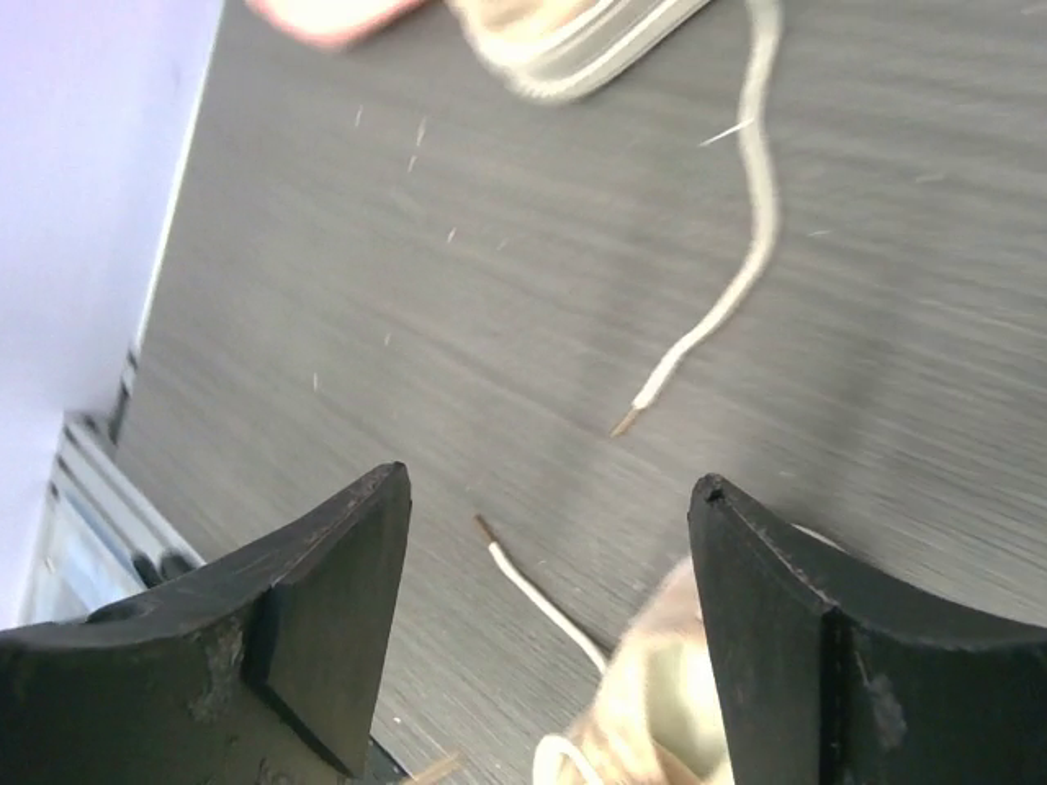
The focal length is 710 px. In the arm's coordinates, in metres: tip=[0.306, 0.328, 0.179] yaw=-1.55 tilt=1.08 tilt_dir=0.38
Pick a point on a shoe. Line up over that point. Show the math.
Shoe: pixel (557, 44)
Spot straight below the gripper: (778, 477)
Gap right in the picture ≈ -0.069 m
Gap up in the picture ≈ 0.180 m
Picture right, in the arm's axes = (cos(yaw), sin(yaw)) = (cos(-1.55), sin(-1.55)) = (0.021, -1.000)
Picture up, in the arm's axes = (-sin(yaw), cos(yaw)) = (1.000, 0.021)
Move = gap right × picture right + gap up × picture up = -0.069 × (0.021, -1.000) + 0.180 × (1.000, 0.021) = (0.179, 0.073) m
Goal = tip + move = (0.306, 0.328) + (0.179, 0.073) = (0.485, 0.401) m
Distance to move = √(0.179² + 0.073²) = 0.193 m
Lined up already (within 0.02 m)? 0.193 ≥ 0.02, so no
